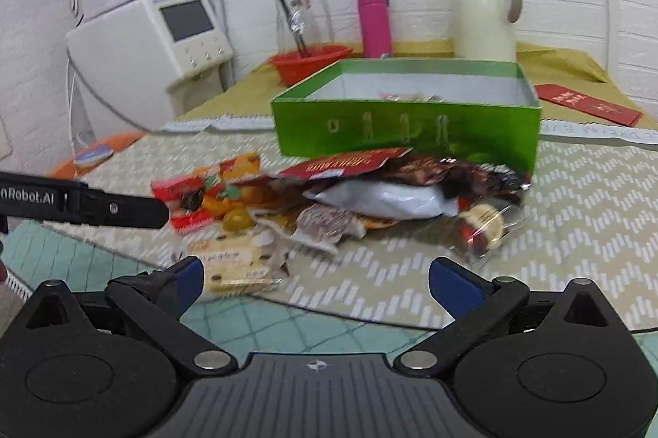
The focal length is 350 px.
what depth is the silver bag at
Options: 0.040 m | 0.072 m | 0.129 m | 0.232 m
0.232 m

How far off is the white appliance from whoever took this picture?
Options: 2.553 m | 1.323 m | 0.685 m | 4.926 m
0.685 m

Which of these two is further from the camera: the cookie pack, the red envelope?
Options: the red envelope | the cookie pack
the red envelope

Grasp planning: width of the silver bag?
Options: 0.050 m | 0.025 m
0.025 m

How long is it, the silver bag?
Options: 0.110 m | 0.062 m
0.110 m

